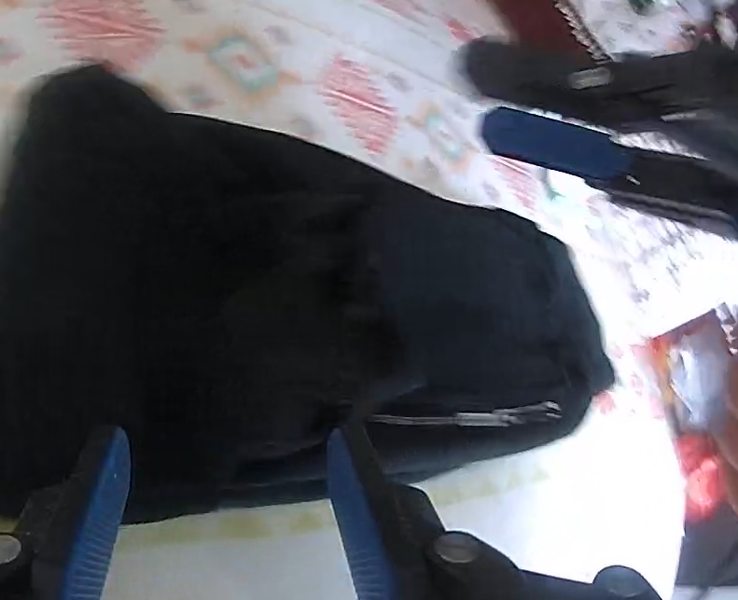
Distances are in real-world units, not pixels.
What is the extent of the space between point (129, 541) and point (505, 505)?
0.721ft

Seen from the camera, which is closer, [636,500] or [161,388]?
[161,388]

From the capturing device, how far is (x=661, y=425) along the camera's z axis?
534 mm

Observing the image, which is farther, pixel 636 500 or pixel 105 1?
pixel 636 500

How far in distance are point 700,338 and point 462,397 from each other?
1698 mm

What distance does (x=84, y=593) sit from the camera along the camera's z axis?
0.071m

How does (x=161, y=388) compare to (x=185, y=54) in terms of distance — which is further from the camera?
(x=185, y=54)

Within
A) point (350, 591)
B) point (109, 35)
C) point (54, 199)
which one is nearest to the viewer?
point (54, 199)

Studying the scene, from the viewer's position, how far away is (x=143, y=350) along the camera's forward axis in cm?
17.5

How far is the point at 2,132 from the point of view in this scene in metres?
0.206

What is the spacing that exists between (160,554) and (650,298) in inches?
34.76

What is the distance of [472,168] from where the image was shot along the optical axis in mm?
460

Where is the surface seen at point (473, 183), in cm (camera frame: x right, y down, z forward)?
(8.6, -9.1, 44.9)

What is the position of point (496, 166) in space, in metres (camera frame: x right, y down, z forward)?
(0.117, -0.116, 0.494)

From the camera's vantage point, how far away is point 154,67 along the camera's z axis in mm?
282

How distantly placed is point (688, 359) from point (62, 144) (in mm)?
1842

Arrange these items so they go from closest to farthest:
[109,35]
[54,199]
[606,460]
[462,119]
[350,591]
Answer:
[54,199] → [350,591] → [109,35] → [606,460] → [462,119]

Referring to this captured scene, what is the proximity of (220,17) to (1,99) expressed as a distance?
0.176 m

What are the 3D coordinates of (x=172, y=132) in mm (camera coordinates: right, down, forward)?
(-72, -64, 199)

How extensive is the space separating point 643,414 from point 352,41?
0.427 m

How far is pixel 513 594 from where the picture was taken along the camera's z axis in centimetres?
7.0

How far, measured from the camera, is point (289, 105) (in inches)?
13.45

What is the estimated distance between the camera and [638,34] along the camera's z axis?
4.618 feet
